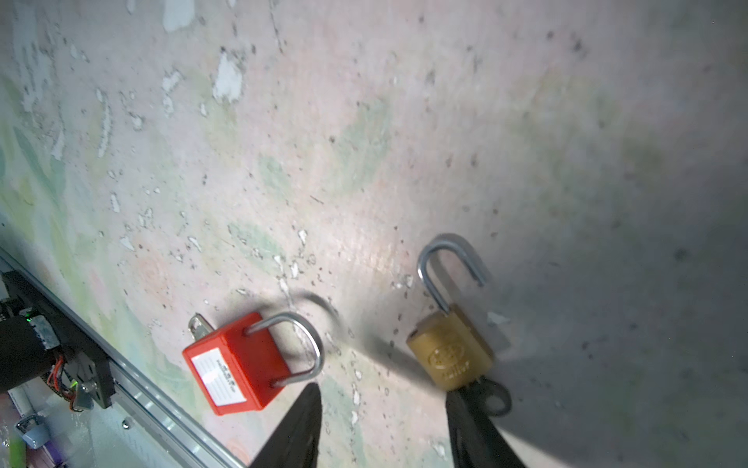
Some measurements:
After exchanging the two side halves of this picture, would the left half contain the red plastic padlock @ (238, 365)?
No.

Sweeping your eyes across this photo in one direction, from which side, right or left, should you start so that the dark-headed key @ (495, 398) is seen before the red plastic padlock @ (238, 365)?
Right.

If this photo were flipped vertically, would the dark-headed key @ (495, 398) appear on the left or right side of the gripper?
Right.

